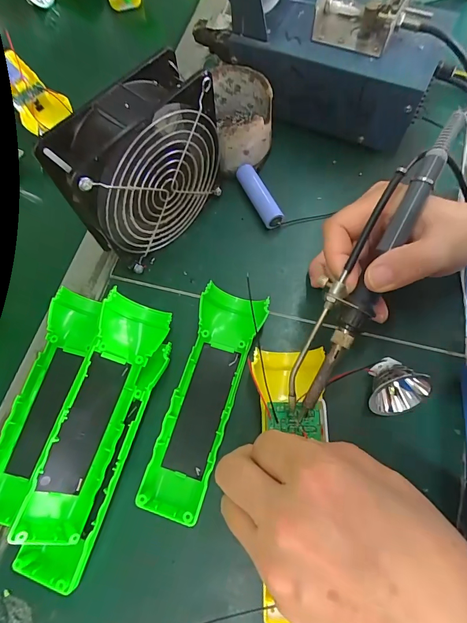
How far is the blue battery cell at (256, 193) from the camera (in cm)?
31.7
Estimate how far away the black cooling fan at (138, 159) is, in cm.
26.4
